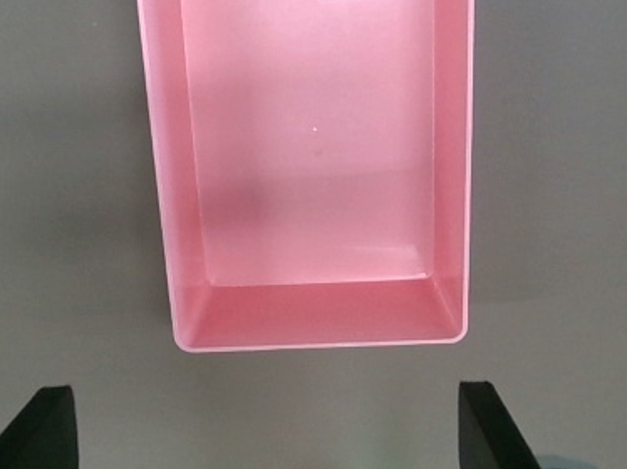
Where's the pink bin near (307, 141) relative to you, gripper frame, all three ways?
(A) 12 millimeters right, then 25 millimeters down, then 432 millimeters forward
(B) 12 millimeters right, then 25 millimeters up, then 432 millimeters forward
B
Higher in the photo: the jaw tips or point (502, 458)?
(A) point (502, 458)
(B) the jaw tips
B
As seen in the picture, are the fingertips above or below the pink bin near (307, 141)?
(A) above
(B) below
B
